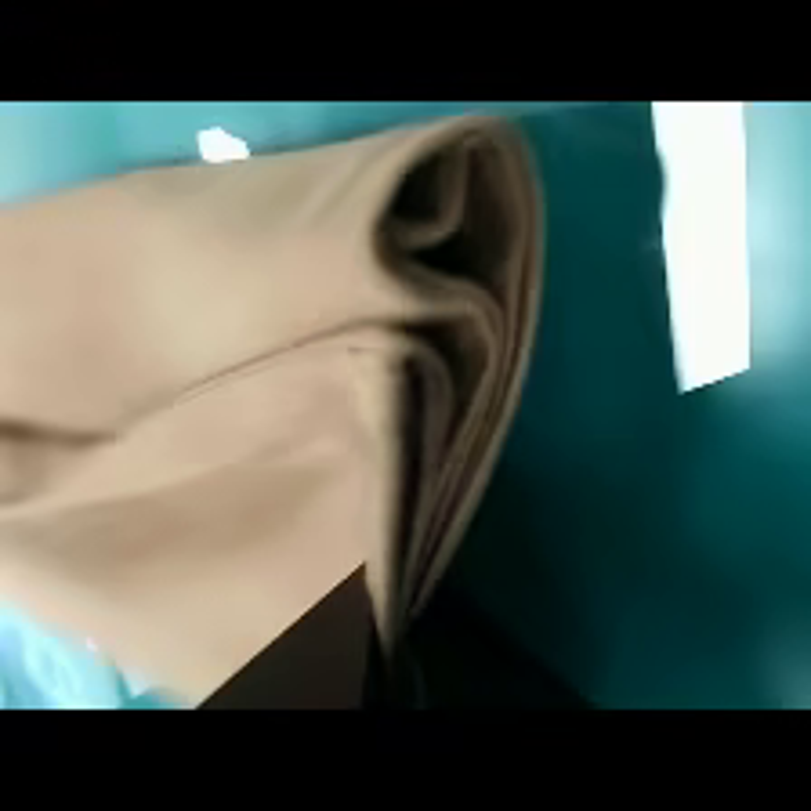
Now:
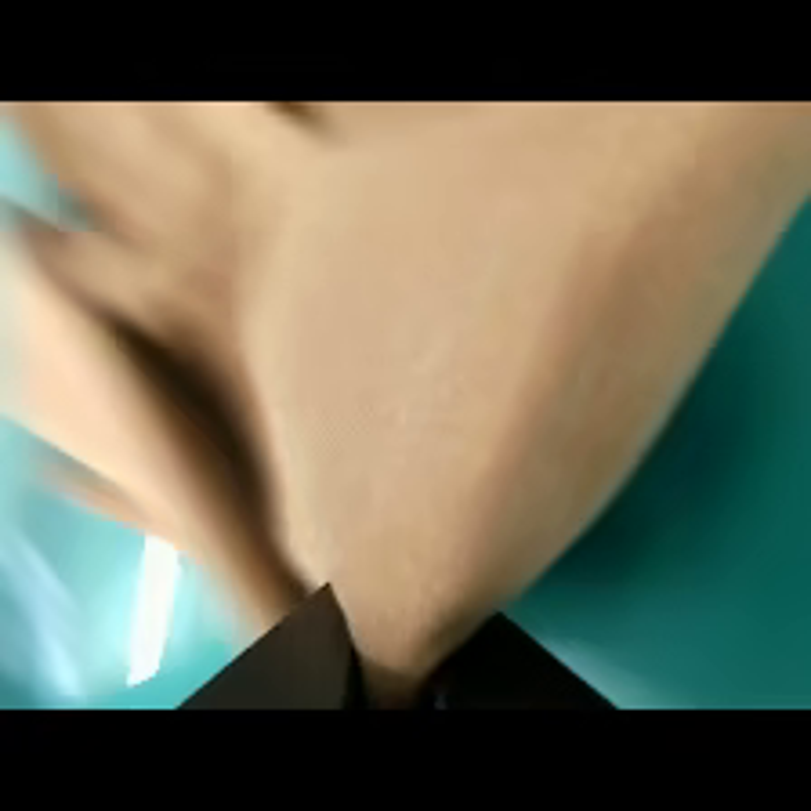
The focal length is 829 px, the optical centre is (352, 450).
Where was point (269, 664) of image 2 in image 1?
on the gripper
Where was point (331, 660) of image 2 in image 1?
on the gripper
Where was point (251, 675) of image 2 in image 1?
on the gripper
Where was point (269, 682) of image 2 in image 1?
on the gripper
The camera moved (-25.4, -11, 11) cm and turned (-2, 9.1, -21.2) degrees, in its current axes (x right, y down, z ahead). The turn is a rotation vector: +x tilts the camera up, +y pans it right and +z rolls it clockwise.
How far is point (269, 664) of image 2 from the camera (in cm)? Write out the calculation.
Same point in image 1: it moves with the camera, so can't triangulate
Depth ≈ 11.6 cm
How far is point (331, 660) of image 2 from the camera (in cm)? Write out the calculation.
Same point in image 1: it moves with the camera, so can't triangulate
Depth ≈ 12.1 cm
